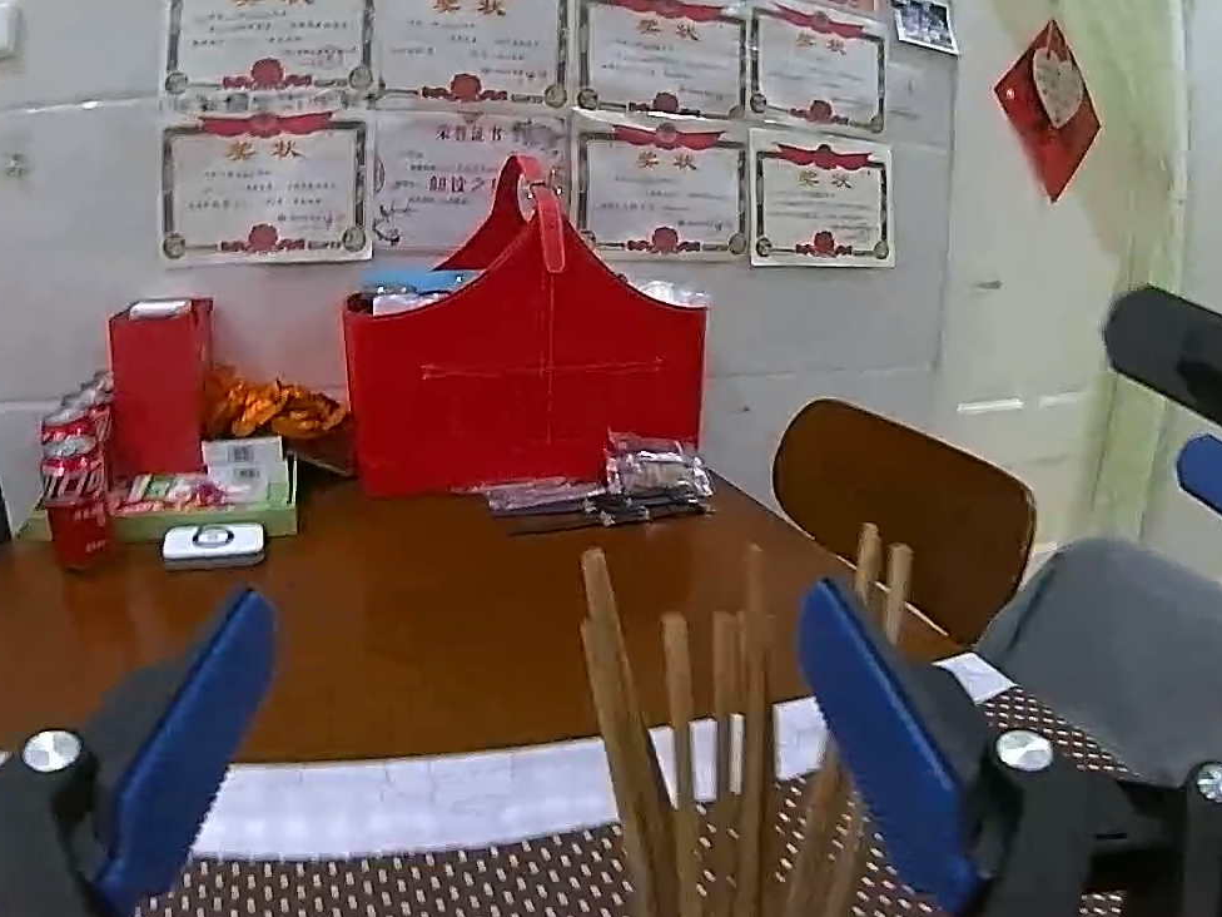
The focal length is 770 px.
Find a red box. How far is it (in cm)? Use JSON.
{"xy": [158, 383], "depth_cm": 79.2}
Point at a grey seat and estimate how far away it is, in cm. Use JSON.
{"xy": [1153, 653], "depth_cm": 43.8}
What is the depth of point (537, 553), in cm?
71.9
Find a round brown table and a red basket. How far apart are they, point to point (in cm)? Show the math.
Round brown table: at (402, 640), depth ~ 56.4 cm
Red basket: at (527, 365), depth ~ 84.0 cm
Difference across the image ~ 23.8 cm
Depth difference = 84.0 - 56.4 = 27.6 cm
Total distance = sqrt(difference across the image**2 + depth difference**2) = sqrt(23.8**2 + 27.6**2) = 36.4 cm
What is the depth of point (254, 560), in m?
0.665
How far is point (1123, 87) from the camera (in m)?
1.325
